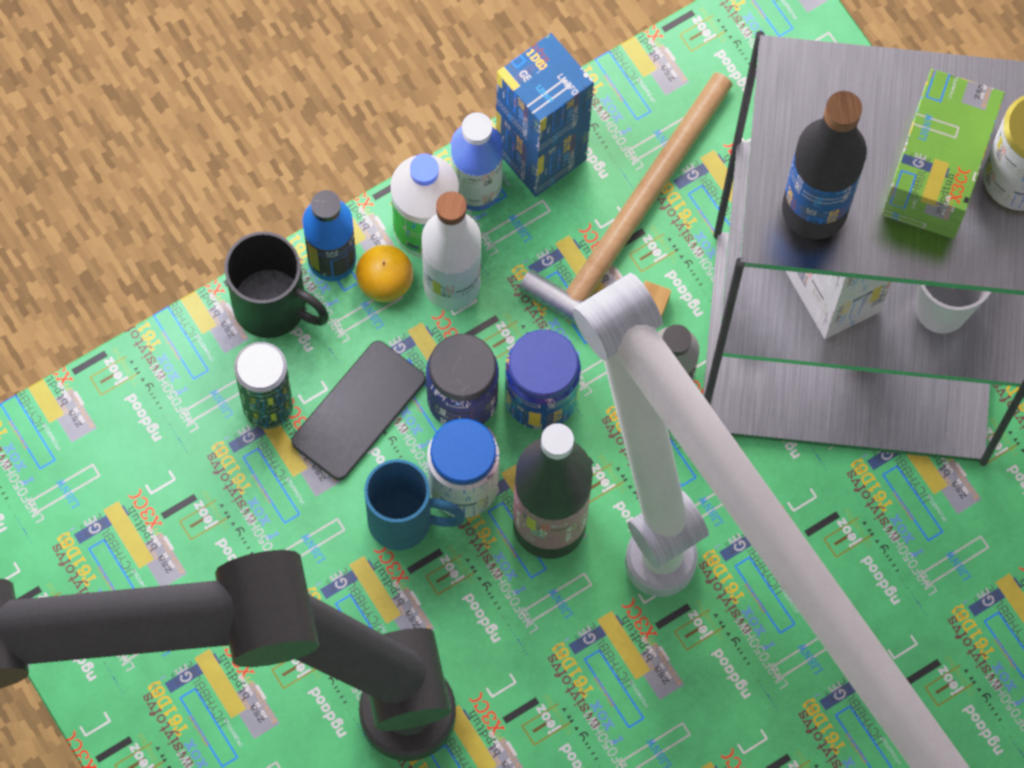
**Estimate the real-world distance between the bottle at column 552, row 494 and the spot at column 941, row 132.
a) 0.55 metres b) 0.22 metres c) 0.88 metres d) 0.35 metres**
a

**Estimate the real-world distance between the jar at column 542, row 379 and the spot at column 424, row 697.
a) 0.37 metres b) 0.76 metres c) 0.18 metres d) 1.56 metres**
a

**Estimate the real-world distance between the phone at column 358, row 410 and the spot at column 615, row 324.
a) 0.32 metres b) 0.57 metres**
b

